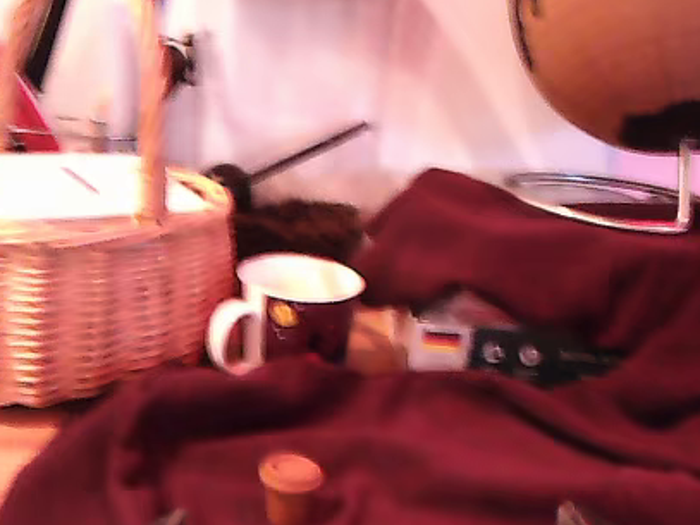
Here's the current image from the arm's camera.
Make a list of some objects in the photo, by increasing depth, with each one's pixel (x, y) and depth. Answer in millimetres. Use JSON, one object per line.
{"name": "red and white mug", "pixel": [293, 303], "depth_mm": 486}
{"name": "dark brown fur object", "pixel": [334, 231], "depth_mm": 646}

